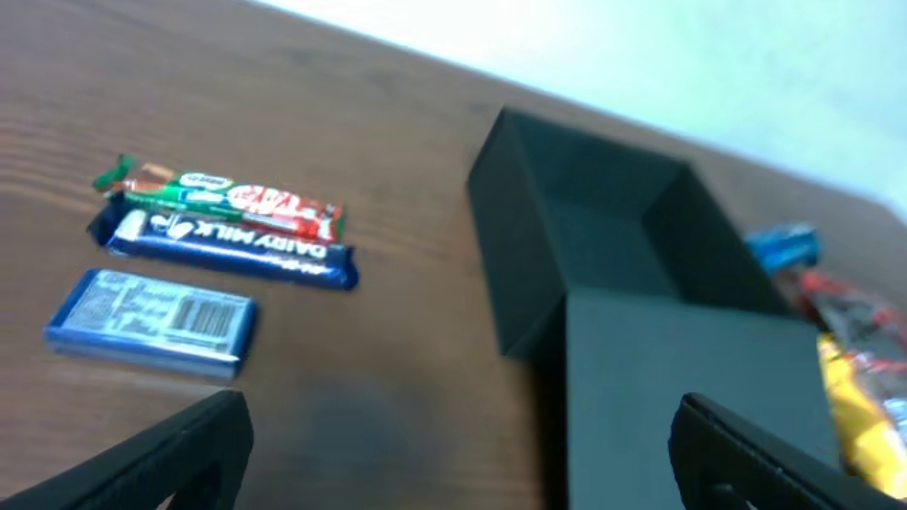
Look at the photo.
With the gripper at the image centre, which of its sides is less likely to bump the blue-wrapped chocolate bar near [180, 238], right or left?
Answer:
right
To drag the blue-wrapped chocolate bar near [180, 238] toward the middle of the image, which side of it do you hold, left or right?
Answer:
right
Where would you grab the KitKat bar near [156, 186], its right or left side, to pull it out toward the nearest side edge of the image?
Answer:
left
